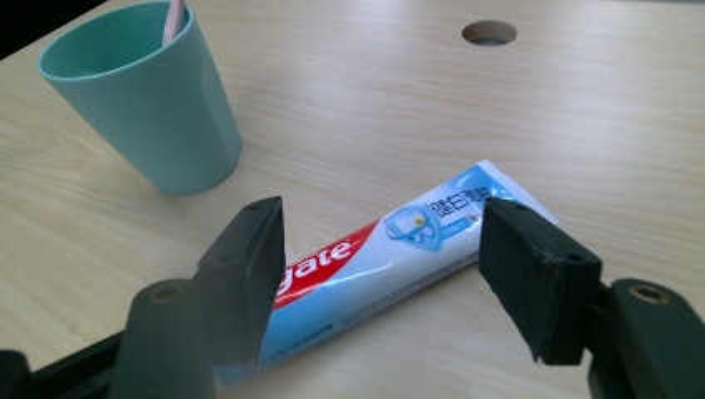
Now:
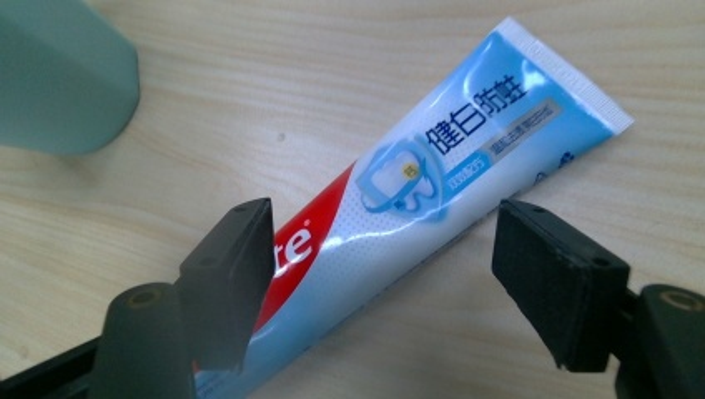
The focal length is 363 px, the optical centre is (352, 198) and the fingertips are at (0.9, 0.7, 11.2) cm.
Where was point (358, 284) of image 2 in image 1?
[377, 282]
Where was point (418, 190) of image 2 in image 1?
[423, 232]
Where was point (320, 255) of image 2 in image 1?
[355, 256]
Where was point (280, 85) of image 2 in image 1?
[335, 176]
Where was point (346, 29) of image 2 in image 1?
[384, 152]
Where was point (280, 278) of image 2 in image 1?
[325, 266]
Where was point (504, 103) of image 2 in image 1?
[480, 198]
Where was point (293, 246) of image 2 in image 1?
[337, 251]
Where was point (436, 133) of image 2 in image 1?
[437, 205]
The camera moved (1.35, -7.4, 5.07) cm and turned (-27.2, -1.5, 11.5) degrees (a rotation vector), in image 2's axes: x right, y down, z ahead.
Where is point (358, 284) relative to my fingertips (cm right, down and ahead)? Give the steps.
In image 1: (377, 282)
Lens distortion: small
Without the rotation = (377, 282) rotated by (27.2, 1.5, -11.5) degrees = (386, 100)
Parallax in y = 100 - 284 = -184 px
Pixels from centre = 100 - 198 = -98 px
Depth = (focal length × move down - pixels from centre × move ahead) / parallax = (363 × (-7.4) - (-98) × 5.07) / (-184) = (-2686.2 - (-496.86)) / (-184) = -2189.34 / (-184) = 11.9 cm
Right of the camera = (x - centre x) × depth / focal length = (358 - 352) × 11.9 / 363 = 0.2 cm
Down from the camera = (y - centre y) × depth / focal length = (284 - 198) × 11.9 / 363 = 2.8 cm
From the fingertips = (right, down, depth) - fingertips = (0.2, 2.8, 11.9) - (0.9, 0.7, 11.2) = (-0.7, 2.1, 0.7) cm
Is that point where the fingertips would close? no
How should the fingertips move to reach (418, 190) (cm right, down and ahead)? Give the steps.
In image 1: (423, 232)
Lens distortion: small
Without the rotation = (423, 232) rotated by (27.2, 1.5, -11.5) degrees = (427, 35)
Parallax in y = 35 - 190 = -155 px
Pixels from centre = 35 - 198 = -163 px
Depth = (focal length × move down - pixels from centre × move ahead) / parallax = (363 × (-7.4) - (-163) × 5.07) / (-155) = (-2686.2 - (-826.41)) / (-155) = -1859.79 / (-155) = 12.0 cm
Right of the camera = (x - centre x) × depth / focal length = (418 - 352) × 12.0 / 363 = 2.2 cm
Down from the camera = (y - centre y) × depth / focal length = (190 - 198) × 12.0 / 363 = -0.3 cm
From the fingertips = (right, down, depth) - fingertips = (2.2, -0.3, 12.0) - (0.9, 0.7, 11.2) = (1.3, -1.0, 0.8) cm
Is that point where the fingertips would close? maybe
